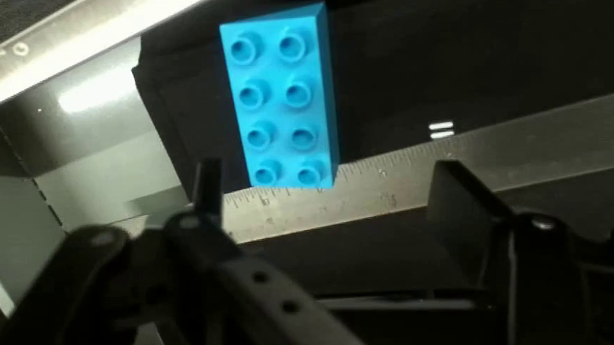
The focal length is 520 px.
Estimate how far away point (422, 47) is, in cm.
17.7
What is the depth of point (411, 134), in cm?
19.1
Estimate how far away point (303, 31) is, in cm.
16.6
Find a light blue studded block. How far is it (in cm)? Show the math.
Position in the image: (274, 44)
Edges: (271, 14), (302, 187)
Size in pixels = sqrt((302 - 271)^2 + (187 - 14)^2) = 176 px
Physical size: about 6.1 cm
Depth = focal length * physical size / size in pixels = 520 * 6.1 / 176 = 18.0 cm
